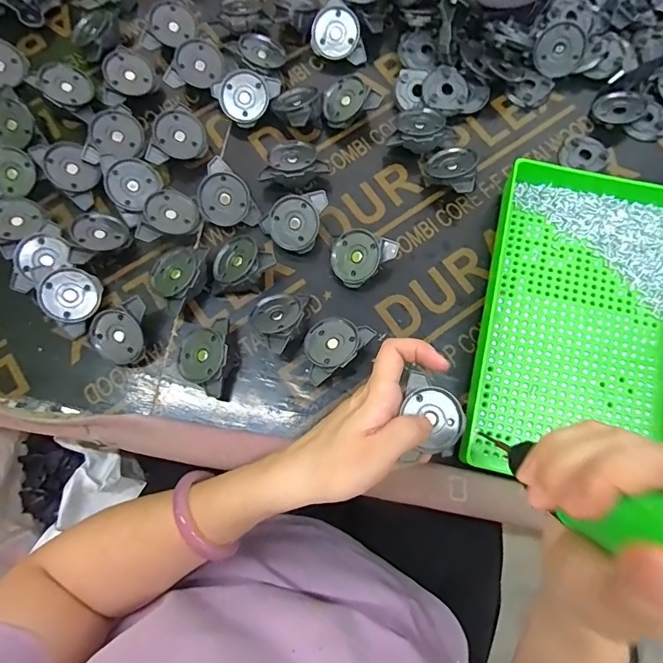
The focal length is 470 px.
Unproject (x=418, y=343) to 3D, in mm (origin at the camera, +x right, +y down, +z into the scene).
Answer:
(59, 9, 318)

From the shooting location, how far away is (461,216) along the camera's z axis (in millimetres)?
410

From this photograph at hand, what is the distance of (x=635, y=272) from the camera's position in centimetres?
37.7

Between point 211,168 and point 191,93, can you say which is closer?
point 211,168

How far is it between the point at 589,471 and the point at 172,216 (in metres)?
0.350

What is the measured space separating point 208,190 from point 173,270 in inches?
2.87

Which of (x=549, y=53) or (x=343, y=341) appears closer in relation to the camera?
(x=343, y=341)

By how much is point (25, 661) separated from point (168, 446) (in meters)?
0.147

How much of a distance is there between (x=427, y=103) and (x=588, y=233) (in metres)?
0.177

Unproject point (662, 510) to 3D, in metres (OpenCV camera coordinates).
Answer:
(0.118, 0.064, 0.168)

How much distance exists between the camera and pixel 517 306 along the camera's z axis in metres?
0.376

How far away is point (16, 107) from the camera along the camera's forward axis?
40.9cm

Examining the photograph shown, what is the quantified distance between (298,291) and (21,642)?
0.965 ft

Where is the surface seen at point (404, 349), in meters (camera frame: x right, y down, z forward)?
(0.049, 0.013, 0.319)

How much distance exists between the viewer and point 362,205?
413 mm

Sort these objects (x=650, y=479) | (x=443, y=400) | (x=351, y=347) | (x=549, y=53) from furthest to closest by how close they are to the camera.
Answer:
(x=549, y=53)
(x=351, y=347)
(x=443, y=400)
(x=650, y=479)

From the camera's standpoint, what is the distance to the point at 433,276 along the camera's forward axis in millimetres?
396

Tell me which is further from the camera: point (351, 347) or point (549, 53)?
point (549, 53)

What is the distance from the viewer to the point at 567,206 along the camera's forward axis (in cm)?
39.2

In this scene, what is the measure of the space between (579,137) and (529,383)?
0.229 metres

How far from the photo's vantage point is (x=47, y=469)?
830 millimetres

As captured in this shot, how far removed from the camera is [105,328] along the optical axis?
0.368 m

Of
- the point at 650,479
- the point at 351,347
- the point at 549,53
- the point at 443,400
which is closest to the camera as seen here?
the point at 650,479
